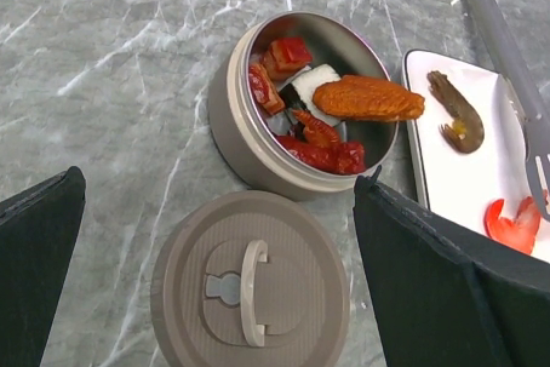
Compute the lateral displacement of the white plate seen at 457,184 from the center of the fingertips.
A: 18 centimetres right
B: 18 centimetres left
A: 18 centimetres right

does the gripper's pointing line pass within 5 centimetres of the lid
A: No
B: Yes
A: No

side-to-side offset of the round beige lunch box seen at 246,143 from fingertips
1 centimetre right

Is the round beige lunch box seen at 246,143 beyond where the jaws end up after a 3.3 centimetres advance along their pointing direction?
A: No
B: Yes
B: Yes

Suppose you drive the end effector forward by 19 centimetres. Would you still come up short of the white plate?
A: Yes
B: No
B: No

